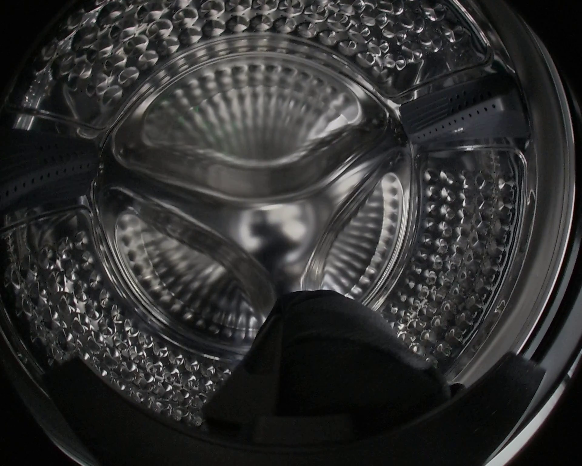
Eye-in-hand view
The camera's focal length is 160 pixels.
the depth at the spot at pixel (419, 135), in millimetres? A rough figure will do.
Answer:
144
